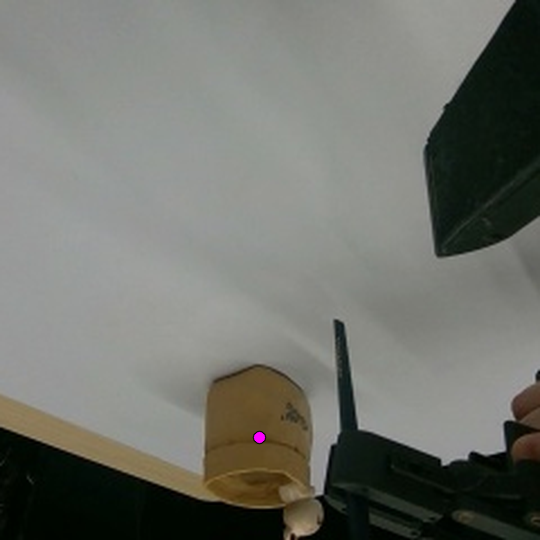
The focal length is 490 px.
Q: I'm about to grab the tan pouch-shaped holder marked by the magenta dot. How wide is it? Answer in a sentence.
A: To grasp the tan pouch-shaped holder marked by the magenta dot, the gripper must open about 7.5 centimetres.
